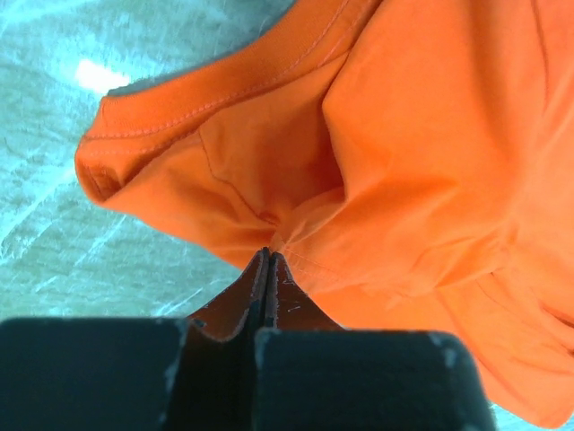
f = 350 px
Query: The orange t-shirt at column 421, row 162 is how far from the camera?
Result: 18.7 cm
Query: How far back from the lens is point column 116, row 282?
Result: 22.1 cm
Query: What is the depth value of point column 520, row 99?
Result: 15.9 cm
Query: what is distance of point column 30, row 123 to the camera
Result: 15.9 cm
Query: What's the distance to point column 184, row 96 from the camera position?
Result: 15.8 cm
